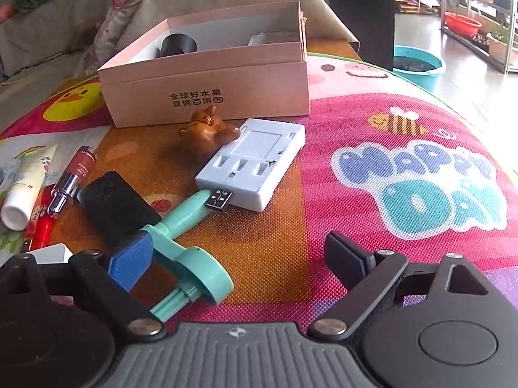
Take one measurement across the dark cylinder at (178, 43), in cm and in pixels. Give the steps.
Physical size ≈ 4.5 cm
Opposite edges: (161, 46), (195, 41)
Size in the image = √((195 − 161)² + (46 − 41)²) = 34 px
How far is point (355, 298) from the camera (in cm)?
6.7
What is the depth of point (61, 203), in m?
0.215
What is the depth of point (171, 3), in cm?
47.0
